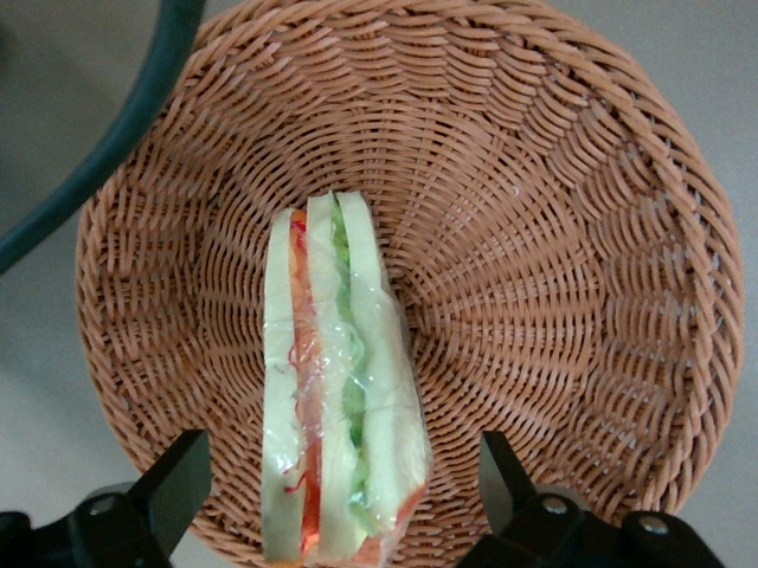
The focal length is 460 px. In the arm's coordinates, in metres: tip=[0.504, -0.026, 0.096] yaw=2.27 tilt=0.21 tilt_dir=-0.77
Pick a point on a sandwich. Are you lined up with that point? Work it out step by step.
Sandwich: at (338, 401)
Where the gripper would land: (348, 437)
Offset right in the image ≈ -0.001 m
Offset up in the image ≈ 0.016 m
Image right, in the arm's axes = (cos(yaw), sin(yaw)) = (cos(2.27), sin(2.27)) = (-0.644, 0.765)
Image up, in the arm's axes = (-sin(yaw), cos(yaw)) = (-0.765, -0.644)
Move = offset right × image right + offset up × image up = -0.001 × (-0.644, 0.765) + 0.016 × (-0.765, -0.644) = (-0.012, -0.011) m
Target = tip + move = (0.504, -0.026) + (-0.012, -0.011) = (0.492, -0.037) m
Length of the move = √((-0.012)² + (-0.011)²) = 0.016 m
Lined up (within 0.02 m)? 0.016 < 0.02, so yes
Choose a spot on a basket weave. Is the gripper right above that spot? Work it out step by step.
Basket weave: at (557, 260)
Where the gripper would land: (348, 437)
Offset right in the image ≈ 0.080 m
Offset up in the image ≈ 0.054 m
Image right, in the arm's axes = (cos(yaw), sin(yaw)) = (cos(2.27), sin(2.27)) = (-0.644, 0.765)
Image up, in the arm's axes = (-sin(yaw), cos(yaw)) = (-0.765, -0.644)
Move = offset right × image right + offset up × image up = 0.080 × (-0.644, 0.765) + 0.054 × (-0.765, -0.644) = (-0.093, 0.026) m
Target = tip + move = (0.504, -0.026) + (-0.093, 0.026) = (0.411, 0.000) m
Length of the move = √((-0.093)² + 0.026²) = 0.097 m
Lined up (within 0.02 m)? 0.097 ≥ 0.02, so no
